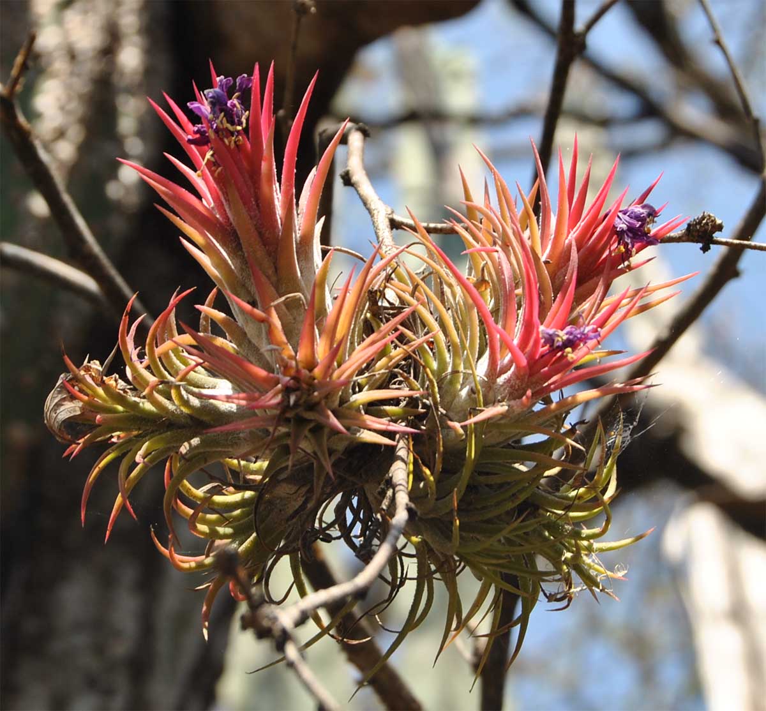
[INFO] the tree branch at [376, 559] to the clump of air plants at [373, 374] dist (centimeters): 8.8
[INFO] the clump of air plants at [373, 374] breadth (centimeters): 17.6
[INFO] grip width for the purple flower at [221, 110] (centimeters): 1.6
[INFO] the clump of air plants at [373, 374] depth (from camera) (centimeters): 42.3
